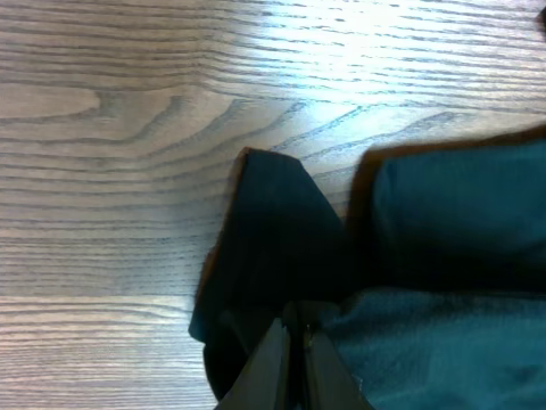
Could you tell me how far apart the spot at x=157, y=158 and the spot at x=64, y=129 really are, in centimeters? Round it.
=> 5 cm
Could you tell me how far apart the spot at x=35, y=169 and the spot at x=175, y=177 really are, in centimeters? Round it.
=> 7 cm
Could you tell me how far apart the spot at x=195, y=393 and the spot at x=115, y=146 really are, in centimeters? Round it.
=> 18 cm
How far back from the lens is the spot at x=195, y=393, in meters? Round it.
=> 0.27 m
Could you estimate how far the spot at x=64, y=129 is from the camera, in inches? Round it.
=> 8 in
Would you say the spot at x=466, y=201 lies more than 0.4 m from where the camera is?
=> no
